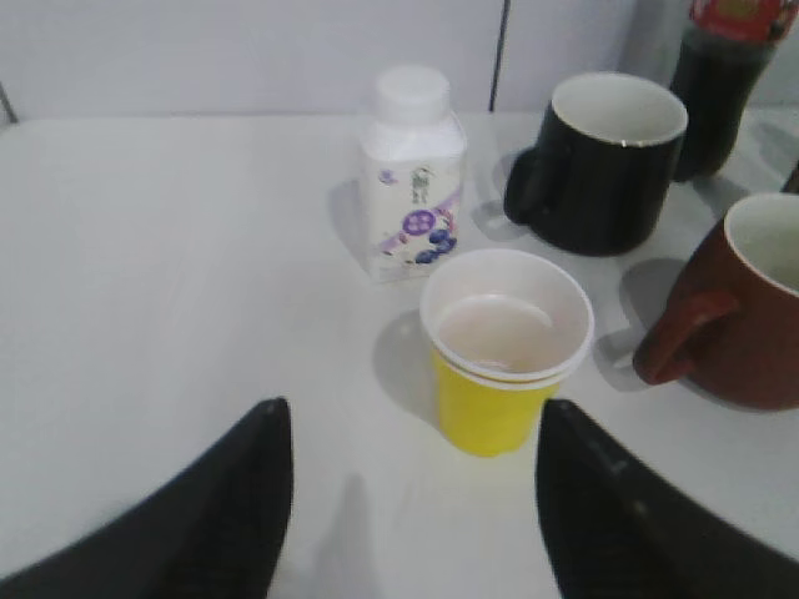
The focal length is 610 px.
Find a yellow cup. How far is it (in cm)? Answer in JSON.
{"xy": [490, 404], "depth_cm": 25.4}
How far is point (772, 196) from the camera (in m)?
0.315
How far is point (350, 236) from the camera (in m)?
0.411
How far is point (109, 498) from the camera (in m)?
0.283
